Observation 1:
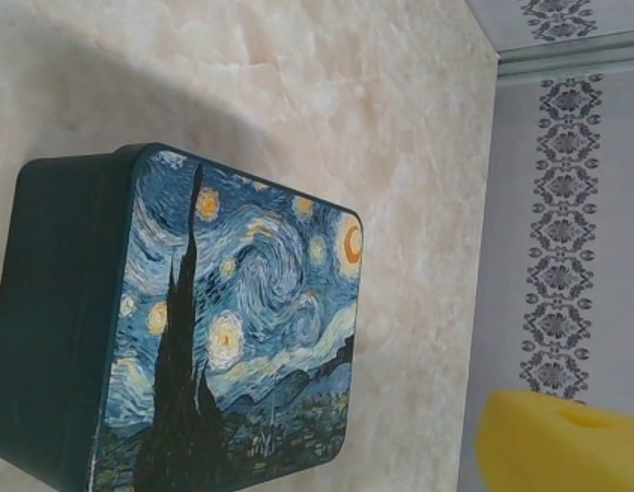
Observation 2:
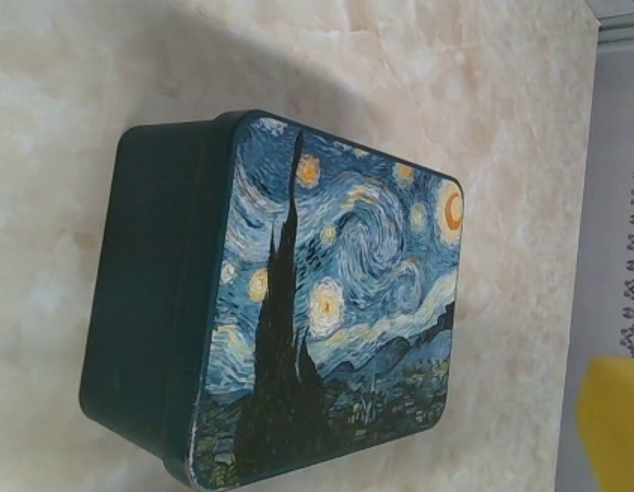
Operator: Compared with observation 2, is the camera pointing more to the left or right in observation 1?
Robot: right
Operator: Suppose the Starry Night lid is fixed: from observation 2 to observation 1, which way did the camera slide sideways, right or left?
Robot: right
